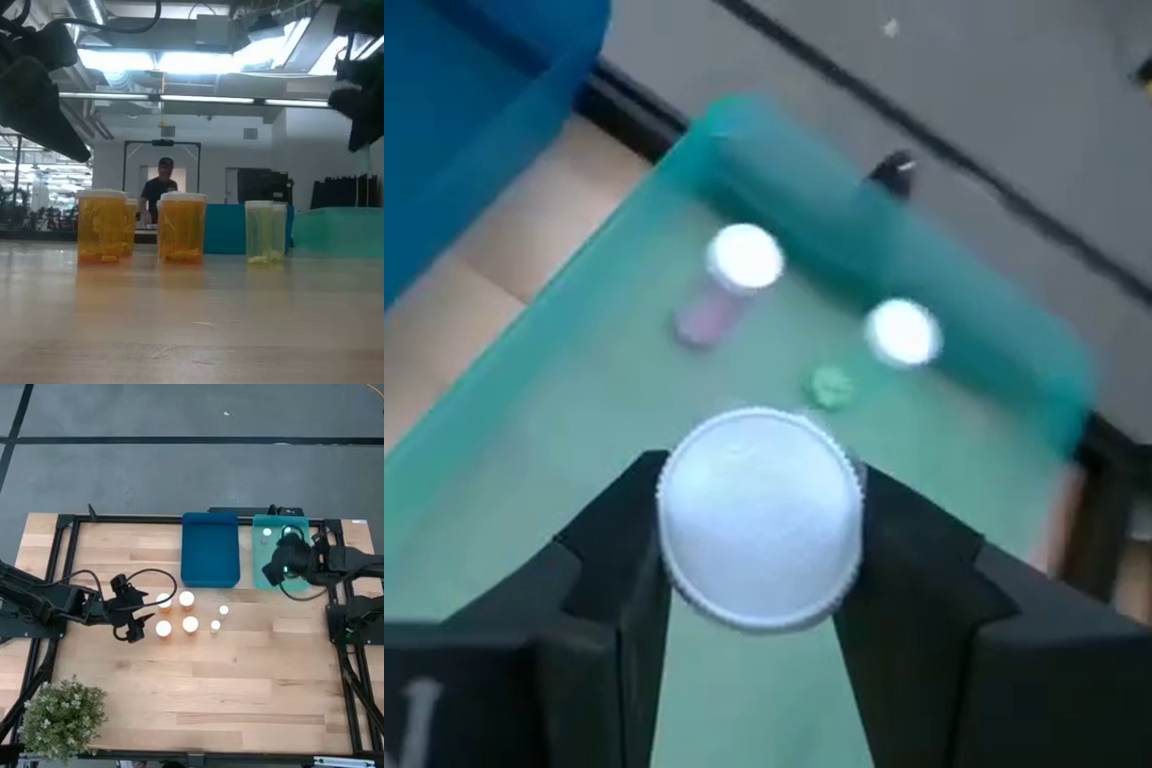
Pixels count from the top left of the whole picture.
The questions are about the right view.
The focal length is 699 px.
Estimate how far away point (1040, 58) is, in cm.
162.9
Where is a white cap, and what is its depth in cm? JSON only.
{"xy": [758, 481], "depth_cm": 8.3}
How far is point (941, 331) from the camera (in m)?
0.321
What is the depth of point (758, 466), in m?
0.084
